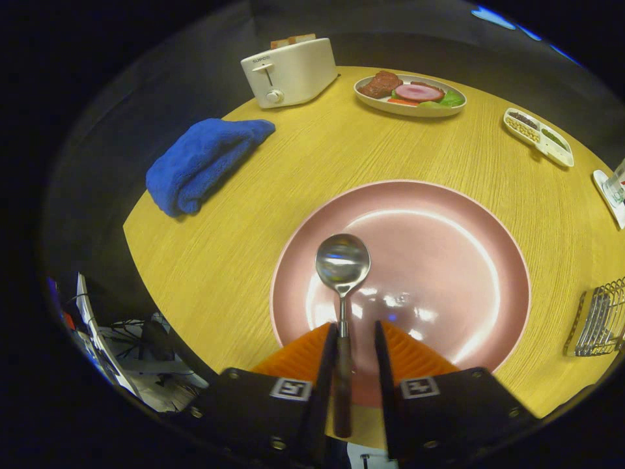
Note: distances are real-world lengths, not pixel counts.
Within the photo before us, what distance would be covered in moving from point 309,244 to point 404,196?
0.290 feet

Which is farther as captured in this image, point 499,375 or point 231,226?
point 231,226

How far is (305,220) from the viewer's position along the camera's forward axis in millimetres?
158

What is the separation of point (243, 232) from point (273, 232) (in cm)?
3.3

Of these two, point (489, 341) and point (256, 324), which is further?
point (256, 324)

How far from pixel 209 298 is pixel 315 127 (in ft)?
0.892

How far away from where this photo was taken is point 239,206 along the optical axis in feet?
0.730

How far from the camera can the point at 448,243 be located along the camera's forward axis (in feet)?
0.465

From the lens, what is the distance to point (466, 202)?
0.132 meters

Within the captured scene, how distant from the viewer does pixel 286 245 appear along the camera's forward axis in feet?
0.496

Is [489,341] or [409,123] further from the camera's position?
[409,123]

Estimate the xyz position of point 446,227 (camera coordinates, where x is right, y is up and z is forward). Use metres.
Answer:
(0.106, 0.008, 0.147)

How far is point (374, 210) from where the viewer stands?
0.168 meters

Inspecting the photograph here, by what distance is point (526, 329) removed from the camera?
0.092 meters

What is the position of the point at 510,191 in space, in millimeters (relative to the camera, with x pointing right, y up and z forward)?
(214, 61, 156)

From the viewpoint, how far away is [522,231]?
0.133 m

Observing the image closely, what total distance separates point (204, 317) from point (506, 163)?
0.395m
